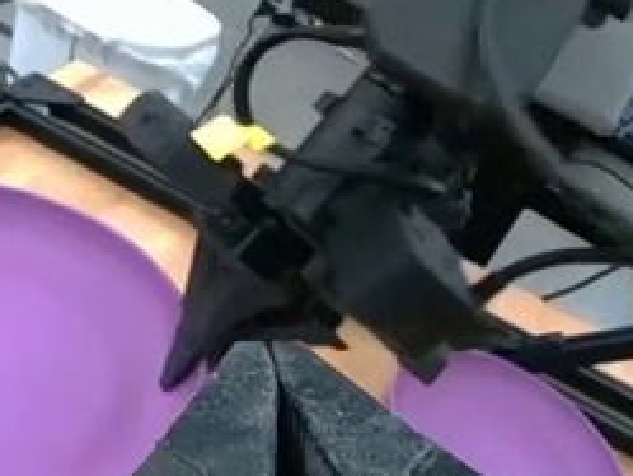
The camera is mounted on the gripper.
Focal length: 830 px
> If I'm looking through this camera, how far away is the surface at <364, 235>, in cm? A rough figure will do.
31 cm
> Camera-to-surface at <54, 64> range, in cm? A rough figure will do.
158 cm
> How far is the surface at <433, 342> away from the surface at <400, 472>, in cm? A rough figure will do.
24 cm
